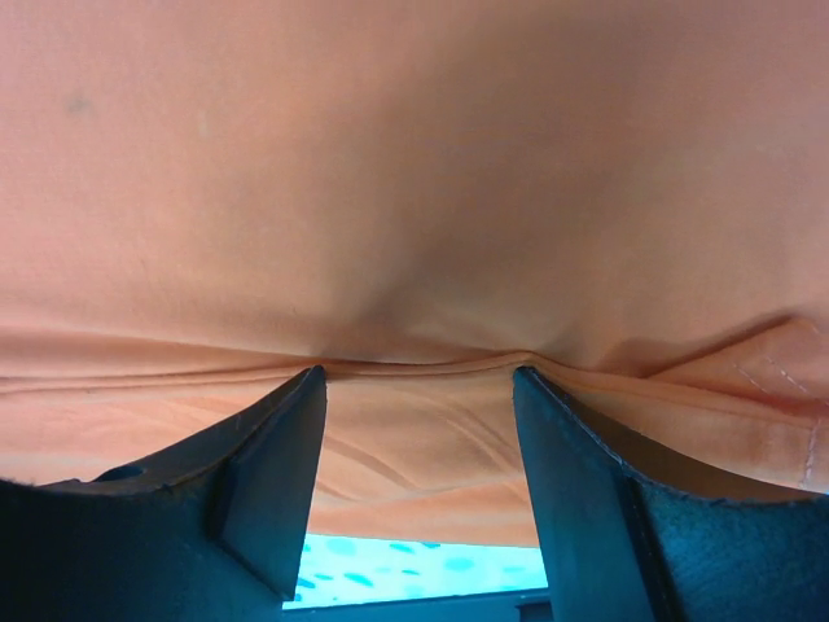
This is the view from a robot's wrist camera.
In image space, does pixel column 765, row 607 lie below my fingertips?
Yes.
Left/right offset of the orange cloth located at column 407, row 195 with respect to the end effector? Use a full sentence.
The left/right displacement of the orange cloth relative to the tool tip is 0.003 meters to the left.
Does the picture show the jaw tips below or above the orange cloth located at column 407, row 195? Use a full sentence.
In the picture, the jaw tips are below the orange cloth located at column 407, row 195.
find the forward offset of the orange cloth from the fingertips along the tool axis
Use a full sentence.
The approach-axis offset between the TCP and the orange cloth is 0.015 meters.
